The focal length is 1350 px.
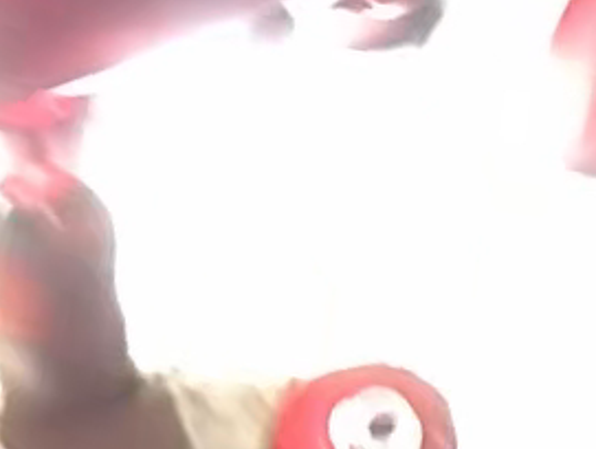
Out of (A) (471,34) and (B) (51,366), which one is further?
(A) (471,34)

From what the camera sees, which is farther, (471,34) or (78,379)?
(471,34)

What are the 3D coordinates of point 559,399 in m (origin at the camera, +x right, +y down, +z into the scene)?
(0.154, 0.103, 0.800)

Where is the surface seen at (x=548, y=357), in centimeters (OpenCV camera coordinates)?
(15.0, 8.0, 81.5)

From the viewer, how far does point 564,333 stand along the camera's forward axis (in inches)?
32.26

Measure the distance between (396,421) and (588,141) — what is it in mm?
319

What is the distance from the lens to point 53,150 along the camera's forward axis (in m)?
0.607

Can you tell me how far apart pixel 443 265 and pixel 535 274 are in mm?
60

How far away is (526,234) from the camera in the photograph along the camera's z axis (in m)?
0.849

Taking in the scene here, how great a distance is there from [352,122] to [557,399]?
223 mm

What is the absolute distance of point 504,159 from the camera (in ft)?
2.816

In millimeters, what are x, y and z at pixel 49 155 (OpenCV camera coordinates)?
(-112, -31, 606)

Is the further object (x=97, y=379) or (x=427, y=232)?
(x=427, y=232)

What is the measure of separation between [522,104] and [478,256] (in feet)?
0.327

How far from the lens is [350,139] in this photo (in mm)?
889

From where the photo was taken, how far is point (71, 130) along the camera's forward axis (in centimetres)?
60.7

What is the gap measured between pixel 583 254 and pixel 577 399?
0.302 feet

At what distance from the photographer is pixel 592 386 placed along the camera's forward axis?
0.796 metres

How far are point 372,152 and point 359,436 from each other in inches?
15.21

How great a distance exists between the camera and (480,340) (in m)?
0.843

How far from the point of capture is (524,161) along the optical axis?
0.853 meters
